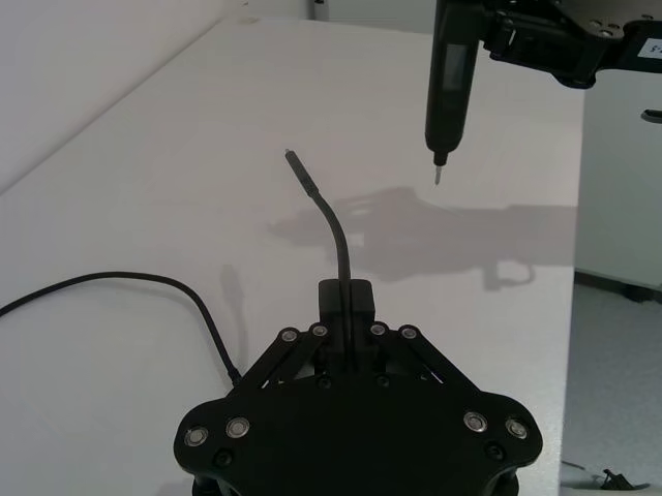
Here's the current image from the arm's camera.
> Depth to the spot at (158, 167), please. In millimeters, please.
approx. 418 millimeters
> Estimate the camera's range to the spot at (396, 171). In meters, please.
approx. 0.402 meters
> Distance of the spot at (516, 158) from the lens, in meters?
approx. 0.416 meters
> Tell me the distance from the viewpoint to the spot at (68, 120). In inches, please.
approx. 17.3 inches
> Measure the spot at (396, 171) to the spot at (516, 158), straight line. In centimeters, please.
approx. 12.8 centimeters
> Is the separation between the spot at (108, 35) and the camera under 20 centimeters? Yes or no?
no
